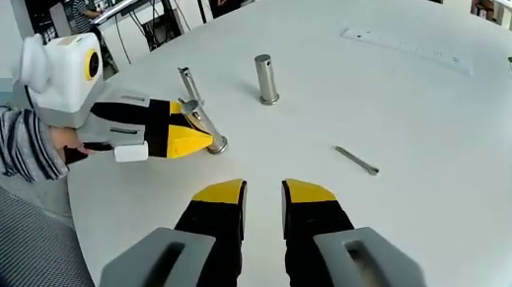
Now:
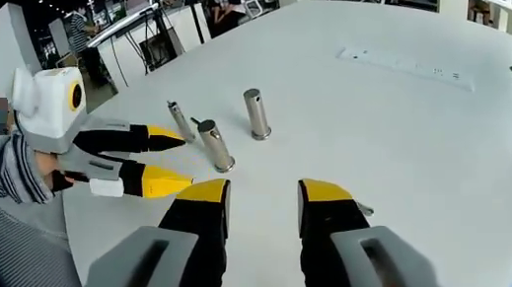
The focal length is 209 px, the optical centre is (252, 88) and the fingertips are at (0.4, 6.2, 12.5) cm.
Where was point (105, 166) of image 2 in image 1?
[128, 131]
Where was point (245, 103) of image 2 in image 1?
[256, 68]
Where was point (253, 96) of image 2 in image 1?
[263, 60]
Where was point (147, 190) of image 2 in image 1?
[172, 151]
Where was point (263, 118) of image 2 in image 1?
[272, 84]
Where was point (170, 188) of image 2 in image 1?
[192, 147]
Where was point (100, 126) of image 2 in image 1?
[117, 98]
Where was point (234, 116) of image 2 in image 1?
[242, 84]
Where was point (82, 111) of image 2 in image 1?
[98, 81]
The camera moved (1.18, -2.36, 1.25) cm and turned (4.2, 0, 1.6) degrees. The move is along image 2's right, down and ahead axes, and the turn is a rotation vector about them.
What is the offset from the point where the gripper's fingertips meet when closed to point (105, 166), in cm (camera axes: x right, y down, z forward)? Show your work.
In image 1: (128, 131)
Lens distortion: too large to triangulate
Depth by eye ≈ 14.0 cm
Right of the camera ≈ -12.9 cm
Down from the camera ≈ 6.8 cm
Offset = (right, down, depth) − fingertips = (-12.9, 6.8, 14.0) − (0.4, 6.2, 12.5) = (-13.3, 0.6, 1.5) cm
Between the fingers? no
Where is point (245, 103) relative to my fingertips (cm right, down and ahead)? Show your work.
In image 1: (256, 68)
Lens distortion: small
With the camera's turn undone = (256, 68) rotated by (-4.2, 0, -1.6) degrees = (256, 83)
Parallax in y = 83 − 103 = -20 px
Pixels from centre = 83 − 88 = -5 px
Depth = (focal length × move down − pixels from centre × move ahead) ÷ parallax = (209 × (-2.36) − (-5) × 1.25) ÷ (-20) = (-493.24 − (-6.25)) ÷ (-20) = -486.99 ÷ (-20) = 24.3 cm
Right of the camera = (x − centre x) × depth ÷ focal length = (245 − 252) × 24.3 ÷ 209 = -0.8 cm
Down from the camera = (y − centre y) × depth ÷ focal length = (103 − 88) × 24.3 ÷ 209 = 1.7 cm
Offset = (right, down, depth) − fingertips = (-0.8, 1.7, 24.3) − (0.4, 6.2, 12.5) = (-1.2, -4.5, 11.8) cm
Between the fingers? no
